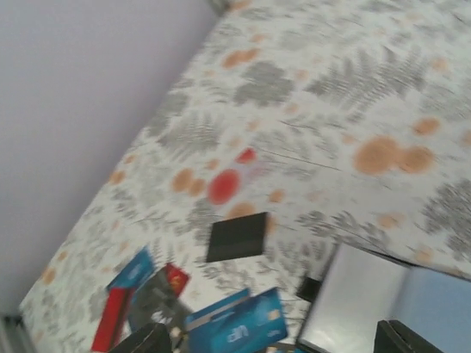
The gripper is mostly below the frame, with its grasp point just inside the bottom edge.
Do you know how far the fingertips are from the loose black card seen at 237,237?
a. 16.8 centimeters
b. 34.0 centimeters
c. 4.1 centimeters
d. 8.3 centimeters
b. 34.0 centimeters
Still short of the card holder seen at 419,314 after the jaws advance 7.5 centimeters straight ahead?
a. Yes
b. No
a. Yes
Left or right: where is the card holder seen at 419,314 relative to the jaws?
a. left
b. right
b. right
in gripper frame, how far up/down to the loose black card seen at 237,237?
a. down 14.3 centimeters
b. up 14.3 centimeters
a. down 14.3 centimeters
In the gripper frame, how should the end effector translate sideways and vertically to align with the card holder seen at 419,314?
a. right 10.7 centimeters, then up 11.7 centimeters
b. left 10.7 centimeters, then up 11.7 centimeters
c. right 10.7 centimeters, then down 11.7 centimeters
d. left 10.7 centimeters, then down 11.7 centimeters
c. right 10.7 centimeters, then down 11.7 centimeters
